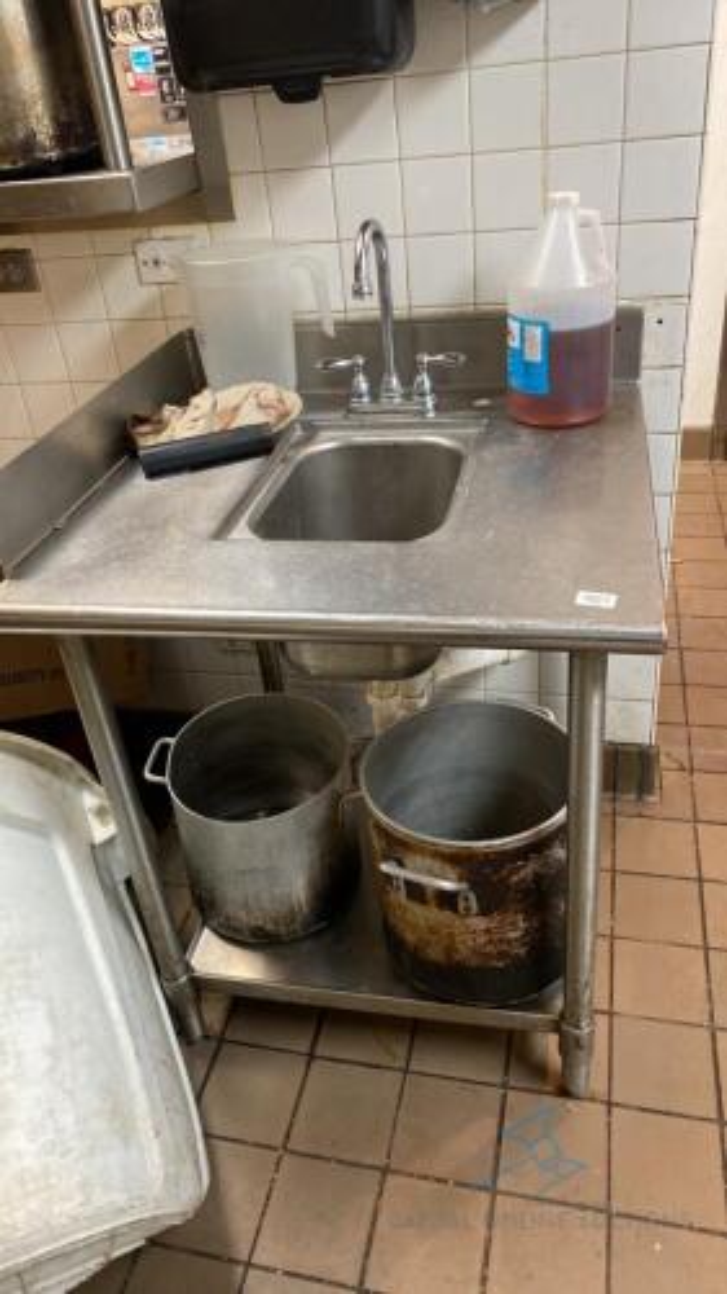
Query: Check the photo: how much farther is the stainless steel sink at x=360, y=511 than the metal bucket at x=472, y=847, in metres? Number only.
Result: 0.38
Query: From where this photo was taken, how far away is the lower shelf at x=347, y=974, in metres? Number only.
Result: 2.10
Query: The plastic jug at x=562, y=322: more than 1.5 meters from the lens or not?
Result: yes
